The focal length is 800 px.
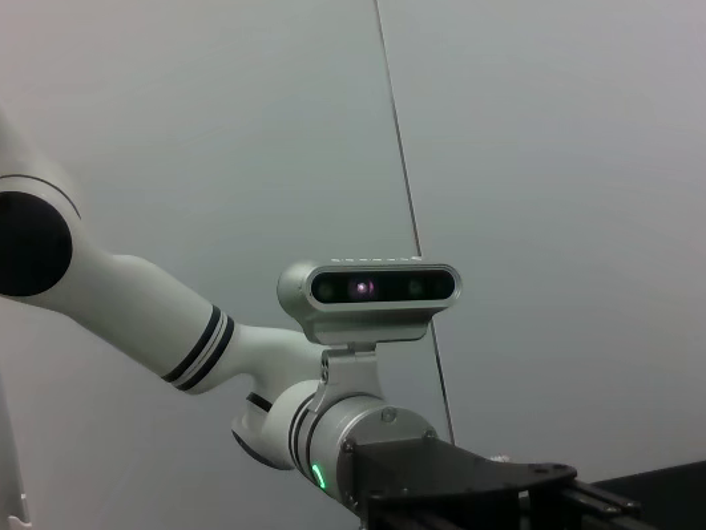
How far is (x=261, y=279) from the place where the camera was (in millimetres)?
740

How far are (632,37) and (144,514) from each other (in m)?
0.645

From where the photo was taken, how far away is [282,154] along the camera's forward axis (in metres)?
0.750

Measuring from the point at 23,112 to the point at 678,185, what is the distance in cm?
62.1

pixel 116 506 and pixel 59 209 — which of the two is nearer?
pixel 59 209

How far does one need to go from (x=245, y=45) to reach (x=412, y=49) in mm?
158

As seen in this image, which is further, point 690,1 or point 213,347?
point 690,1

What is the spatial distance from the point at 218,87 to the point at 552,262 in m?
0.357

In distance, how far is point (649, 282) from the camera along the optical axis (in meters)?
0.790

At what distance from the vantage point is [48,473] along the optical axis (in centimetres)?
70.0

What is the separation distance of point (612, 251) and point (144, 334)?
48.5 cm

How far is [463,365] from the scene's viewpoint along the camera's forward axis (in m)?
0.760

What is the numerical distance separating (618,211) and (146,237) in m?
0.451

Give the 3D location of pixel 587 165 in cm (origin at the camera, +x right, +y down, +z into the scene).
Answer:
(22.9, -9.8, 78.9)

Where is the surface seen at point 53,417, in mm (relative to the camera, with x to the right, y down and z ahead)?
(-259, 133, 704)

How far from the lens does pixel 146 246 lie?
728 millimetres

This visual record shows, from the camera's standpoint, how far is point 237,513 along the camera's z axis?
28.37 inches

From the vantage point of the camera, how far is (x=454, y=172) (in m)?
0.771

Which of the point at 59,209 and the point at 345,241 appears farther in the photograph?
the point at 345,241

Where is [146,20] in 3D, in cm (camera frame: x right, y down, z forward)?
(-18.8, -22.3, 74.1)

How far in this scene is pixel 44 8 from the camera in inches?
28.72
